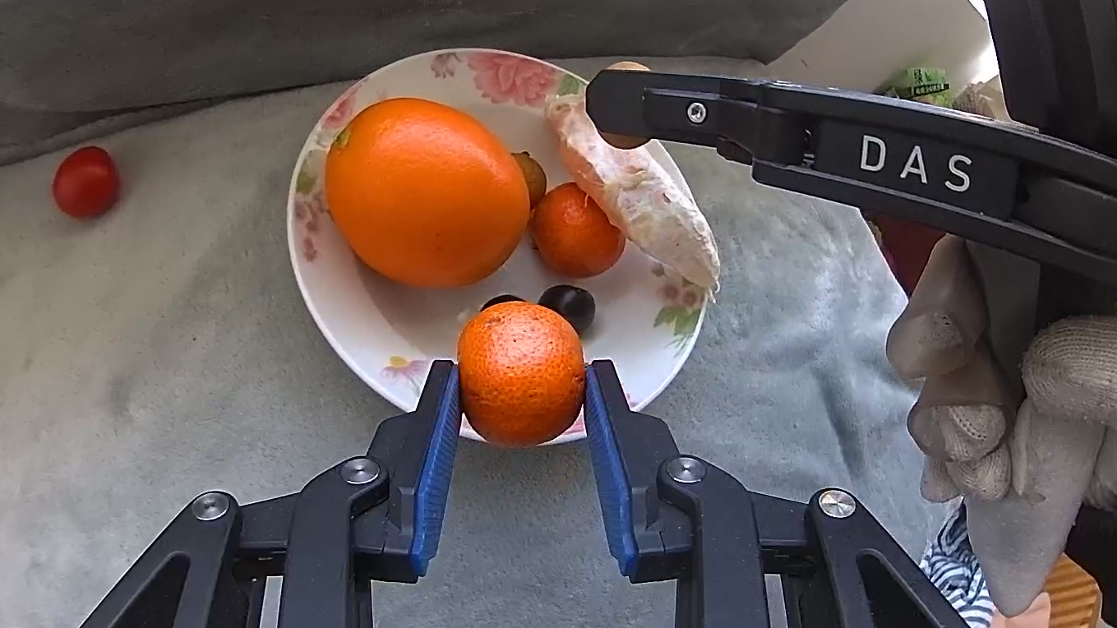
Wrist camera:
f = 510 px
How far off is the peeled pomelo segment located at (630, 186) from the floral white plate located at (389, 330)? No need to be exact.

Around 10 centimetres.

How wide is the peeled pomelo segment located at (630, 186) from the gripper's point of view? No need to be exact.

Around 3 centimetres.

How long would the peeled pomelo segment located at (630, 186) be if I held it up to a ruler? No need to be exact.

Around 10 centimetres.

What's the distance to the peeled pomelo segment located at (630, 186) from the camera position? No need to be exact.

Around 19 centimetres.

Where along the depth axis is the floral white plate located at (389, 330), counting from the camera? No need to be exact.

Around 17 centimetres.

